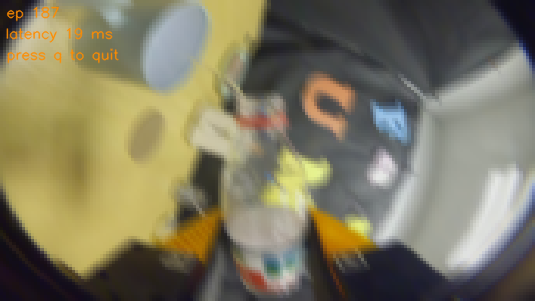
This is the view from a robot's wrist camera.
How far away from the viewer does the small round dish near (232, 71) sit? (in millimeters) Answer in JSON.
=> {"value_mm": 532}
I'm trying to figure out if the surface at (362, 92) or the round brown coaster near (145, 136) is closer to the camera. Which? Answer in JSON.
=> {"value": "round brown coaster near (145, 136)"}
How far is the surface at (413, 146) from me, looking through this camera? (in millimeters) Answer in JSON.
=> {"value_mm": 1215}
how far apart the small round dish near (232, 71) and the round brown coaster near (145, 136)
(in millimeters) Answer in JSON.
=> {"value_mm": 374}
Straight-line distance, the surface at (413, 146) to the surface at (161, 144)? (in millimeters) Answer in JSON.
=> {"value_mm": 1670}
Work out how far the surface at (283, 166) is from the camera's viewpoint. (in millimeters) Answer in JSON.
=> {"value_mm": 104}
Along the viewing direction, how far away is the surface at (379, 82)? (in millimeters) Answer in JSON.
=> {"value_mm": 1031}
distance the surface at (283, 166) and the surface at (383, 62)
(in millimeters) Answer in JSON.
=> {"value_mm": 1348}
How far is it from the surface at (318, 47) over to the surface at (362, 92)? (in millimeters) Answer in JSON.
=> {"value_mm": 422}
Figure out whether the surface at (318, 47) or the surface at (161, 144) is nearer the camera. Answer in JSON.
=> {"value": "surface at (161, 144)"}
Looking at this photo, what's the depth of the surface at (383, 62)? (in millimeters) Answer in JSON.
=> {"value_mm": 967}
